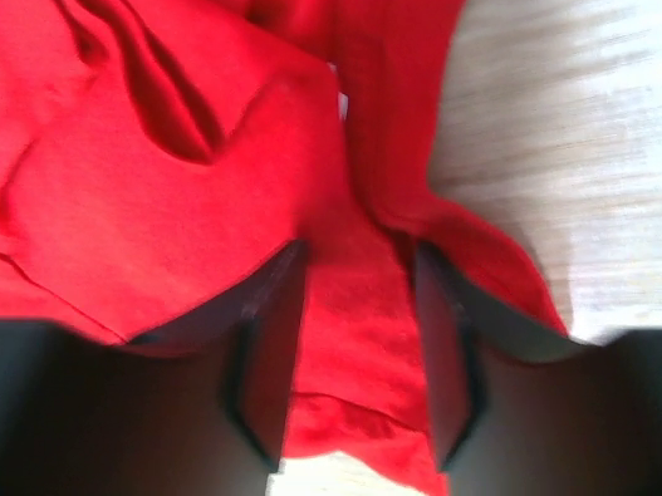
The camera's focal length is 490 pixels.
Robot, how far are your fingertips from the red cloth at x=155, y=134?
I estimate 71 millimeters.

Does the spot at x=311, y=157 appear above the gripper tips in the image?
Yes.

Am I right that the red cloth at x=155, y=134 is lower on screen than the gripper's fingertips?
No.

